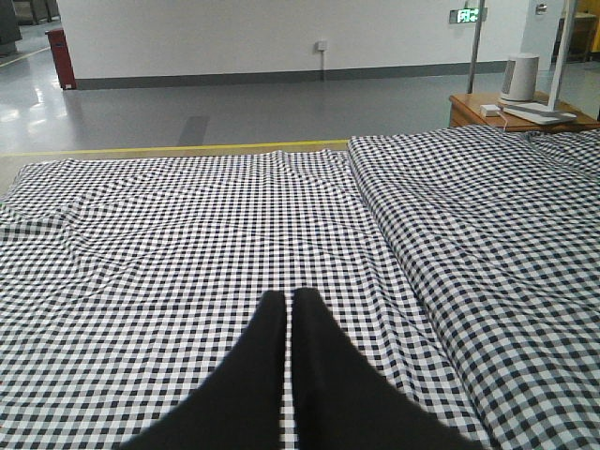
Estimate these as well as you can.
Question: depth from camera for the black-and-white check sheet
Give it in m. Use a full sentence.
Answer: Seen from the camera, the black-and-white check sheet lies at a depth of 0.83 m.

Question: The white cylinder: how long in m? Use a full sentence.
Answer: At full length, the white cylinder measures close to 0.18 m.

